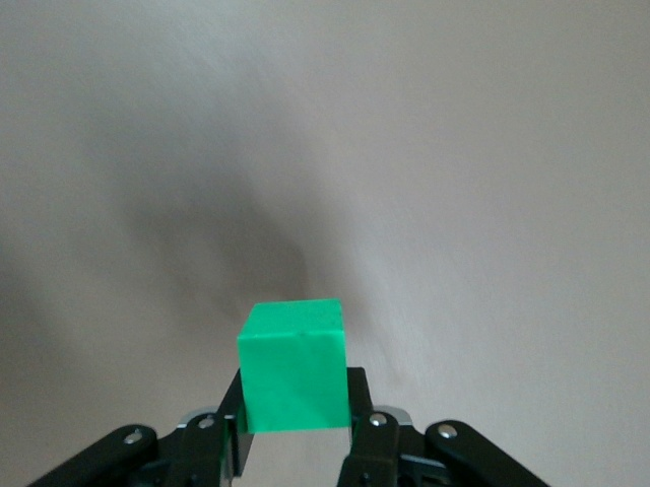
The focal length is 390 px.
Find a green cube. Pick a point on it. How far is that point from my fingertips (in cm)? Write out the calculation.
Where the fingertips would meet: at (301, 388), depth: about 16.4 cm
Green cube: at (289, 340), depth: about 12.3 cm
Forward = object depth - fingertip depth = 12.3 - 16.4 = -4.1 cm
Right of the fingertips: about -0.1 cm
Down from the fingertips: about -3.0 cm
Total distance = sqrt(forward^2 + right^2 + down^2) = sqrt((-4.1)^2 + (-0.1)^2 + (-3.0)^2) = 5.1 cm
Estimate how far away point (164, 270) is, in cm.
21.4
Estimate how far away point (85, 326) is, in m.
0.212
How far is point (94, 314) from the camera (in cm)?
21.2
